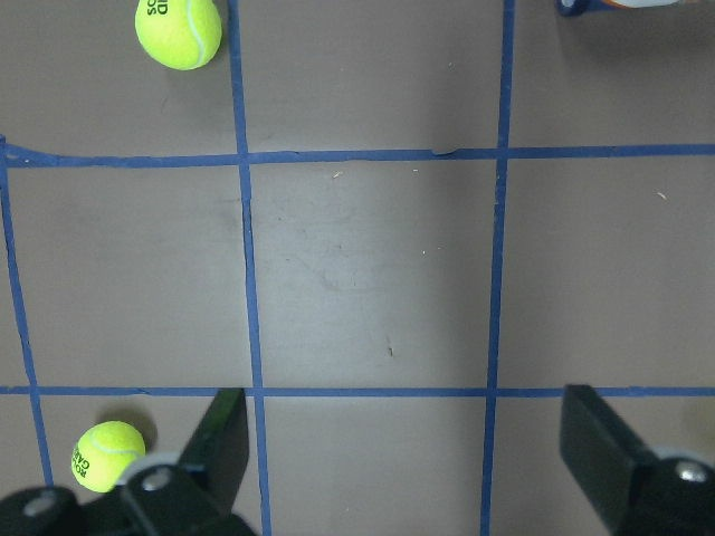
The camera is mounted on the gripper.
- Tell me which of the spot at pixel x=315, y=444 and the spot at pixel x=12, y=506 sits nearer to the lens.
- The spot at pixel x=12, y=506.
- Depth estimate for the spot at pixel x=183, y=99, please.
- 0.475 metres.
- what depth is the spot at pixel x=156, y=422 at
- 0.552 metres.
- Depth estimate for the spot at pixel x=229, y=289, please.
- 0.515 metres.
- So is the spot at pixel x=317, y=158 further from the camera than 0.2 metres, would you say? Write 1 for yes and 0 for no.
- 1
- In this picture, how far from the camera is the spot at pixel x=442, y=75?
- 0.463 metres.
